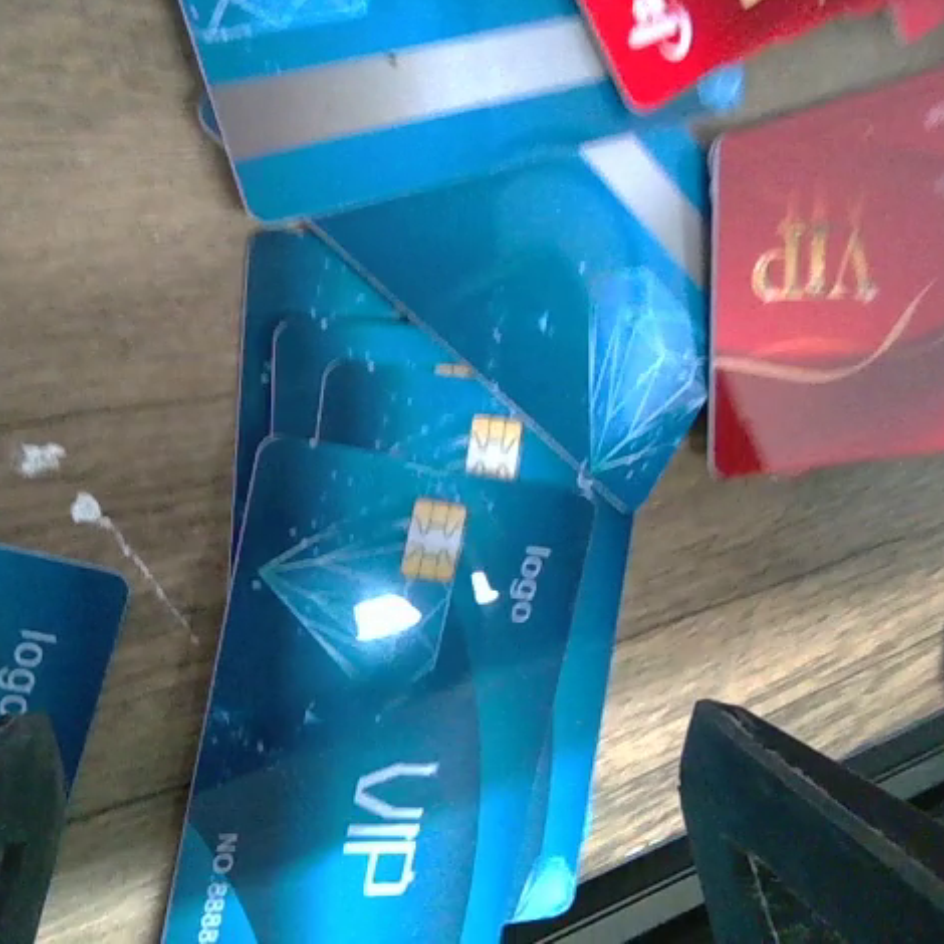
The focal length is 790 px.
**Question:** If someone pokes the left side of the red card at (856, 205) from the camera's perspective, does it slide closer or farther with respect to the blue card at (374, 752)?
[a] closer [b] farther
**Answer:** [b]

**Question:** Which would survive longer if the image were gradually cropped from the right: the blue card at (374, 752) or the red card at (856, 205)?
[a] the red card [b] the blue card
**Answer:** [b]

